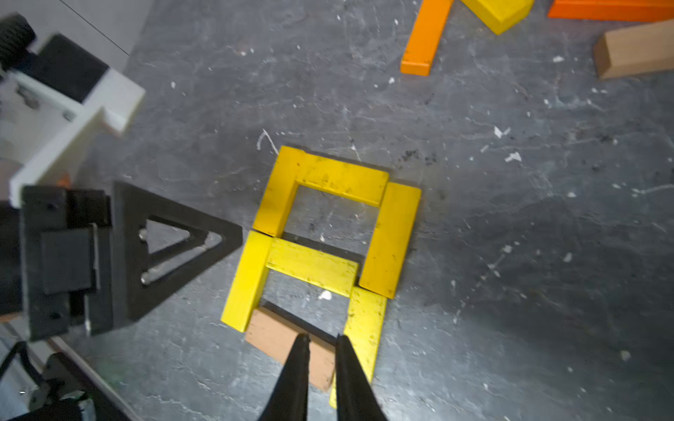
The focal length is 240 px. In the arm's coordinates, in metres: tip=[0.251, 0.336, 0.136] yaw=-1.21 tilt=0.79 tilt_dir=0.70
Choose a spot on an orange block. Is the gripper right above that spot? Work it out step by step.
Orange block: pixel (427, 46)
Spot straight below the gripper: (367, 312)
Offset right in the picture ≈ 0.067 m
Offset up in the picture ≈ 0.228 m
Picture right, in the arm's axes = (cos(yaw), sin(yaw)) = (cos(-1.21), sin(-1.21)) = (0.353, -0.936)
Picture up, in the arm's axes = (-sin(yaw), cos(yaw)) = (0.936, 0.353)
Move = offset right · picture right + offset up · picture up = 0.067 · (0.353, -0.936) + 0.228 · (0.936, 0.353) = (0.237, 0.018) m
Goal = tip + move = (0.251, 0.336) + (0.237, 0.018) = (0.488, 0.354) m
Distance to move = √(0.237² + 0.018²) = 0.238 m
Lined up (within 0.02 m)? 0.238 ≥ 0.02, so no
